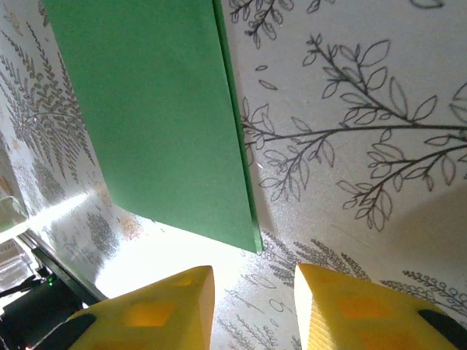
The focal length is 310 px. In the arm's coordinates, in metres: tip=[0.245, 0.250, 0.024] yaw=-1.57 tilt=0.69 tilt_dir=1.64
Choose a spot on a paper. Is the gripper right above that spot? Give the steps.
Paper: at (138, 39)
Going straight down, the gripper lands at: (280, 253)
Gap right in the picture ≈ -0.057 m
Gap up in the picture ≈ 0.066 m
Picture right, in the arm's axes = (cos(yaw), sin(yaw)) = (cos(-1.57), sin(-1.57)) = (0.001, -1.000)
Picture up, in the arm's axes = (-sin(yaw), cos(yaw)) = (1.000, 0.001)
Move = gap right × picture right + gap up × picture up = -0.057 × (0.001, -1.000) + 0.066 × (1.000, 0.001) = (0.066, 0.057) m
New position = tip + move = (0.245, 0.250) + (0.066, 0.057) = (0.311, 0.307) m
Length of the move = √(0.066² + 0.057²) = 0.087 m
Lined up (within 0.02 m)? 0.087 ≥ 0.02, so no
